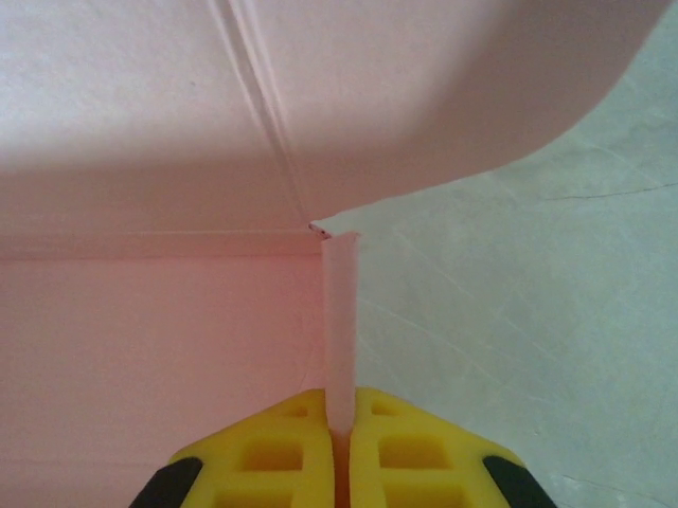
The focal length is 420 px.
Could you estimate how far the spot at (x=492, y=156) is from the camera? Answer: About 5.3 inches from the camera.
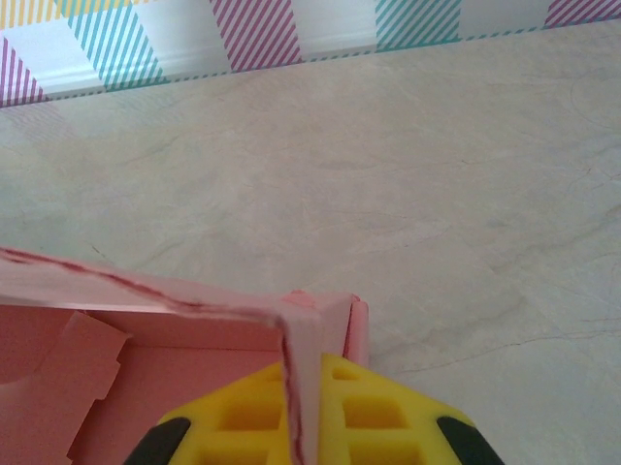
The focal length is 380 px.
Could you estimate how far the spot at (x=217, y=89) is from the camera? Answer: About 16.3 inches from the camera.
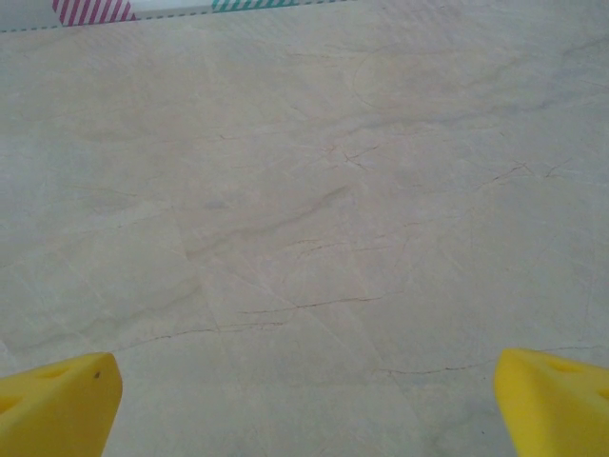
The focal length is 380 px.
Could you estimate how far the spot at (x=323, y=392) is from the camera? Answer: About 5.9 inches from the camera.
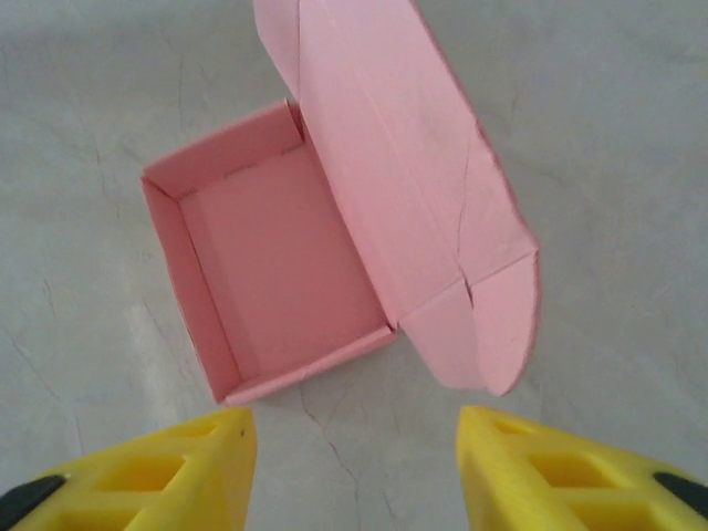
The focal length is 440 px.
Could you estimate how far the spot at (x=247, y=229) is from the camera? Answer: About 11.7 inches from the camera.
